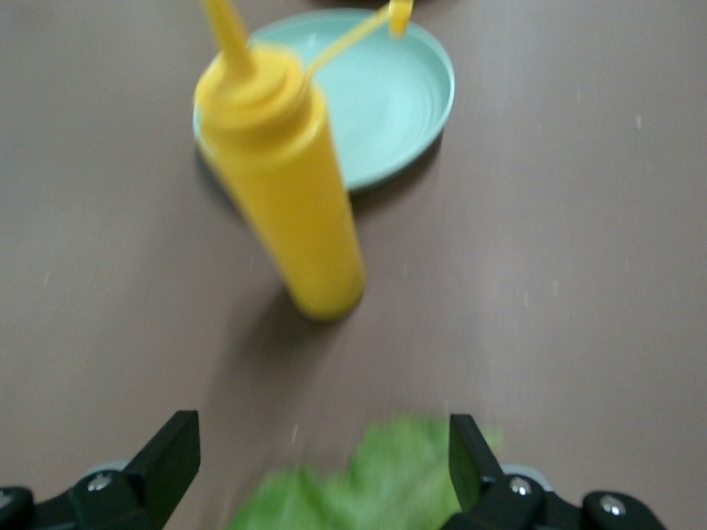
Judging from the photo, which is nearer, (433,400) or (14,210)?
(433,400)

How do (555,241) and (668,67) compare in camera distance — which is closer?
(555,241)

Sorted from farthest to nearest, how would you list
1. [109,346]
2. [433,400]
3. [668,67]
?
[668,67] > [109,346] > [433,400]

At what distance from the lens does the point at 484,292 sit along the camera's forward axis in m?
0.255

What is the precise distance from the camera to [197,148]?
1.125 feet

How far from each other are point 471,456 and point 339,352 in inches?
5.30

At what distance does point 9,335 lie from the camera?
0.277 m

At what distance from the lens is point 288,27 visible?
0.371 m

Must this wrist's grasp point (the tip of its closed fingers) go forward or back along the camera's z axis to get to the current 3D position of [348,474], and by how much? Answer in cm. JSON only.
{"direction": "forward", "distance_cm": 4.8}

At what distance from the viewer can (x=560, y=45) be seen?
1.170ft

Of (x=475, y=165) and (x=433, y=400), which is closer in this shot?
(x=433, y=400)

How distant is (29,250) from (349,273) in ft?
0.823

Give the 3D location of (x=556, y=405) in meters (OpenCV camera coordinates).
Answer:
(0.103, 0.072, 0.219)

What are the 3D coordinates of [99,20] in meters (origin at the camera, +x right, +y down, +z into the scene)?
(-0.276, -0.266, 0.456)

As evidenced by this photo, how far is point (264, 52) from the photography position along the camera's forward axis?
0.140 m

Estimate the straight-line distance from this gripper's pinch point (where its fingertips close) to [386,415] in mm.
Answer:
71

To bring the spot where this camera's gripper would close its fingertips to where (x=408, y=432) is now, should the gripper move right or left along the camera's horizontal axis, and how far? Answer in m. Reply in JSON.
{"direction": "right", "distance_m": 0.037}

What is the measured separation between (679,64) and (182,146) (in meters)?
0.398

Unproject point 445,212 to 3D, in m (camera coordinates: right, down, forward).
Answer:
(0.060, -0.036, 0.286)

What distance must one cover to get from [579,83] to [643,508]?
329 mm

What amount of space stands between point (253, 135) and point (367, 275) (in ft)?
0.486

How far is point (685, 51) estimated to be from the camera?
33.7 cm

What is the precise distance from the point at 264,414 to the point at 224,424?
0.074 ft

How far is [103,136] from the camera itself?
363 mm

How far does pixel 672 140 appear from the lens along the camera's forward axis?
0.295 m

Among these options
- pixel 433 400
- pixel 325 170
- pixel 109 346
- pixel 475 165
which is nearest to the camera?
pixel 325 170

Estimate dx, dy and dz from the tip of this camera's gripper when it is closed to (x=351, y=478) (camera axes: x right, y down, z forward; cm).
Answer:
(0.9, 4.5, 4.6)
